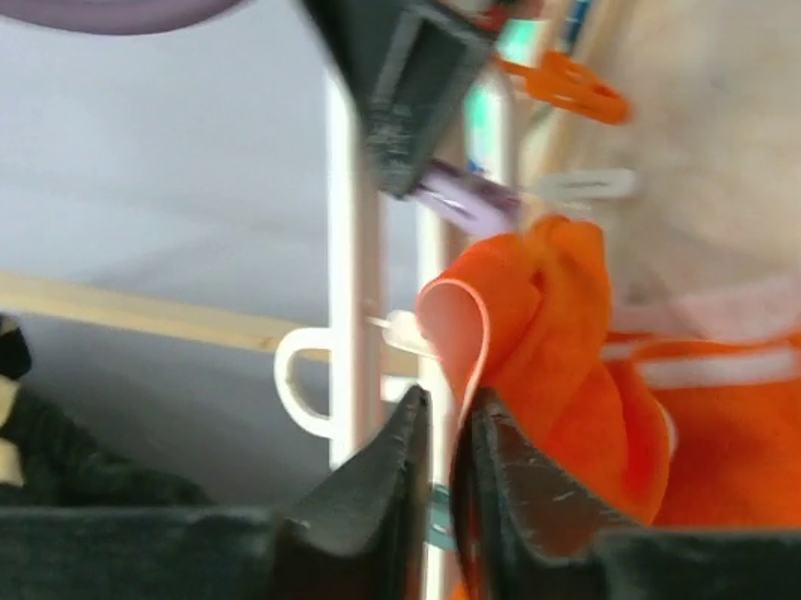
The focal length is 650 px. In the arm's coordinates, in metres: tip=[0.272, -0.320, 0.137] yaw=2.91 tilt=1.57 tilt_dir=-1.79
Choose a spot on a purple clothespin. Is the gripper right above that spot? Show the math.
Purple clothespin: pixel (478, 203)
Going straight down, the gripper lands at: (584, 424)
Error right in the picture ≈ -0.026 m
Error up in the picture ≈ 0.103 m
Picture right, in the arm's axes = (cos(yaw), sin(yaw)) = (cos(2.91), sin(2.91)) = (-0.973, 0.230)
Picture up, in the arm's axes = (-sin(yaw), cos(yaw)) = (-0.230, -0.973)
Move = error right * picture right + error up * picture up = -0.026 * (-0.973, 0.230) + 0.103 * (-0.230, -0.973) = (0.002, -0.106) m
New position = tip + move = (0.272, -0.320) + (0.002, -0.106) = (0.274, -0.426) m
Length of the move = sqrt(0.002^2 + (-0.106)^2) = 0.106 m
Lined up (within 0.02 m)? 0.106 >= 0.02, so no
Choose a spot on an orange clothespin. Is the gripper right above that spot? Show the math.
Orange clothespin: pixel (561, 83)
Going straight down, the gripper lands at: (584, 424)
Error right in the picture ≈ -0.026 m
Error up in the picture ≈ 0.209 m
Picture right, in the arm's axes = (cos(yaw), sin(yaw)) = (cos(2.91), sin(2.91)) = (-0.973, 0.230)
Picture up, in the arm's axes = (-sin(yaw), cos(yaw)) = (-0.230, -0.973)
Move = error right * picture right + error up * picture up = -0.026 * (-0.973, 0.230) + 0.209 * (-0.230, -0.973) = (-0.023, -0.209) m
New position = tip + move = (0.272, -0.320) + (-0.023, -0.209) = (0.249, -0.529) m
Length of the move = sqrt((-0.023)^2 + (-0.209)^2) = 0.210 m
Lined up (within 0.02 m)? 0.210 >= 0.02, so no
